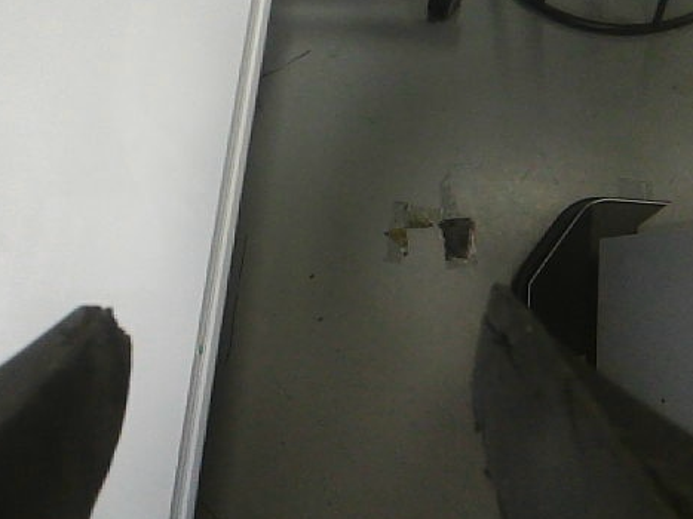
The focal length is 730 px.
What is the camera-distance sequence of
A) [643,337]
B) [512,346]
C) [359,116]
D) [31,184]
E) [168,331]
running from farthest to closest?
[359,116] > [643,337] > [168,331] > [31,184] > [512,346]

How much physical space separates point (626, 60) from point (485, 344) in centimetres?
112.2

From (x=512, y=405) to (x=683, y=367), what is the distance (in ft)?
2.131

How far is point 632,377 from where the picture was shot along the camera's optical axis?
778 mm

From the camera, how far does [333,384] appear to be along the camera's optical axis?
107.6cm

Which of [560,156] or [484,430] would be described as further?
[560,156]

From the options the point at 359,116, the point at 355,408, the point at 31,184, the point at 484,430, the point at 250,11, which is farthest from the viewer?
the point at 359,116

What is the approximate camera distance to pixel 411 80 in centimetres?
114.4

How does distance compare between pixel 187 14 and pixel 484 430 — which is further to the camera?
pixel 187 14

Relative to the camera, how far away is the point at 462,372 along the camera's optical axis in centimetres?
105.9

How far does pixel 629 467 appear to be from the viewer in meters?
0.079

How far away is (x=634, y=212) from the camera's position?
94.6 centimetres

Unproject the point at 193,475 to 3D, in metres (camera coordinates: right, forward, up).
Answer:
(-0.092, 0.446, -0.128)

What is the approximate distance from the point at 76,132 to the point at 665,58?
3.224ft

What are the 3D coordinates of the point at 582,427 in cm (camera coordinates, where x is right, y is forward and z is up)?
(2.7, 9.0, -1.9)

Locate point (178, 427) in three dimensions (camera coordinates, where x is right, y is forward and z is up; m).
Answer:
(-0.100, 0.439, -0.100)

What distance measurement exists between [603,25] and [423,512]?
0.761 m

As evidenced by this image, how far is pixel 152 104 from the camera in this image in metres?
0.423

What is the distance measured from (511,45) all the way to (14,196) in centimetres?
93.8

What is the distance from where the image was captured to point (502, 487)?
0.113m

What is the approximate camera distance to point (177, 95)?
438 mm

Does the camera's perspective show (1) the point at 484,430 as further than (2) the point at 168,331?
No

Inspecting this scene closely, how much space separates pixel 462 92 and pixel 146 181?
0.800 m
